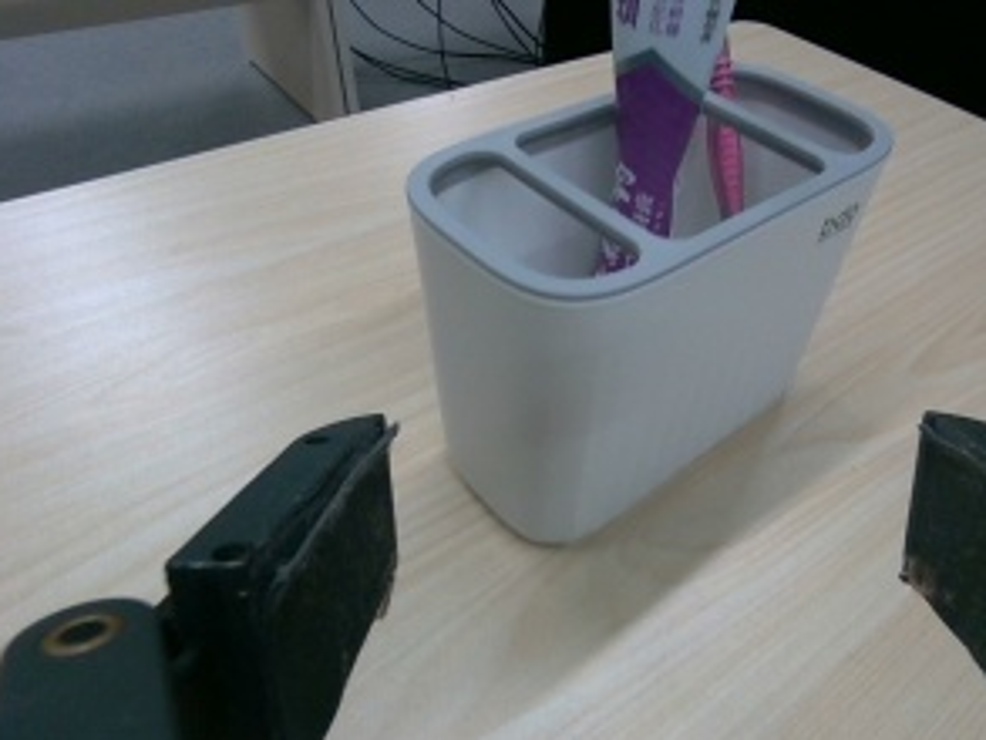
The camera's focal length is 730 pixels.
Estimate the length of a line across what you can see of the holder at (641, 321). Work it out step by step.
Real size ~ 13.5 cm
Opposite edges: (434, 350), (835, 266)
Apparent size = sqrt((835 - 434)**2 + (350 - 266)**2) = 410 px
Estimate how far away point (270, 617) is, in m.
0.07
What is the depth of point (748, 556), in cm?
25.4
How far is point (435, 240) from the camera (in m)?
0.18
